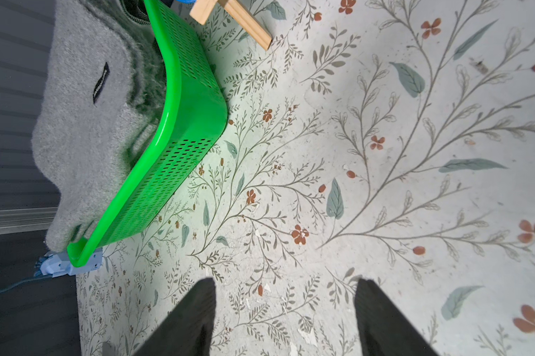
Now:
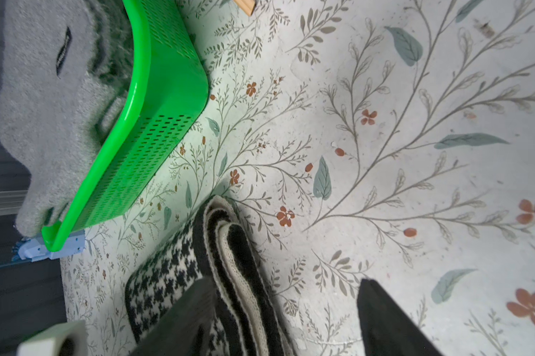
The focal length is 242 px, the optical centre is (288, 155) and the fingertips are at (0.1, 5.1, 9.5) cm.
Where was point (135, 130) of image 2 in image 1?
[162, 153]
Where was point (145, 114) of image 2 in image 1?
[172, 139]
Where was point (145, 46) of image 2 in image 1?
[176, 79]
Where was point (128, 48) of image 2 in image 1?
[159, 81]
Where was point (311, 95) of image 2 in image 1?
[323, 122]
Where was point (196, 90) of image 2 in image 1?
[216, 116]
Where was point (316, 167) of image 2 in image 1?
[329, 188]
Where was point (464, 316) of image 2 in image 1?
[474, 332]
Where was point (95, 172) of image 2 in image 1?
[125, 191]
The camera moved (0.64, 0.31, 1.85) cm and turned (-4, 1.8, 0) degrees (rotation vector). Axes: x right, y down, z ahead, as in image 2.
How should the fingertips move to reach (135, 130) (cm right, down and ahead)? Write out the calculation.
Same point in image 1: (162, 153)
Lens distortion: small
Without the rotation = (162, 153) rotated by (4, -1.8, 0) degrees = (152, 136)
Parallax in x = 152 - 135 = 17 px
Pixels from centre = 152 - 288 = -136 px
Depth = (focal length * move right - pixels from centre * move ahead) / parallax = (242 * 0.64 - (-136) * 1.85) / 17 = (154.88 - (-251.6)) / 17 = 406.48 / 17 = 23.9 cm
Right of the camera: about -15.2 cm
Down from the camera: about -2.3 cm
From the fingertips = (right, down, depth) - fingertips = (-15.2, -2.3, 23.9) - (0.1, 5.1, 9.5) = (-15.3, -7.4, 14.4) cm
Is that point where the fingertips would close? no
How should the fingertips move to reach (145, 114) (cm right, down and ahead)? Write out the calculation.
Same point in image 1: (172, 139)
Lens distortion: small
Without the rotation = (172, 139) rotated by (4, -1.8, 0) degrees = (162, 122)
Parallax in x = 162 - 145 = 17 px
Pixels from centre = 162 - 288 = -126 px
Depth = (focal length * move right - pixels from centre * move ahead) / parallax = (242 * 0.64 - (-126) * 1.85) / 17 = (154.88 - (-233.1)) / 17 = 387.98 / 17 = 22.8 cm
Right of the camera: about -13.5 cm
Down from the camera: about -3.5 cm
From the fingertips = (right, down, depth) - fingertips = (-13.5, -3.5, 22.8) - (0.1, 5.1, 9.5) = (-13.6, -8.6, 13.3) cm
Is that point where the fingertips would close? no
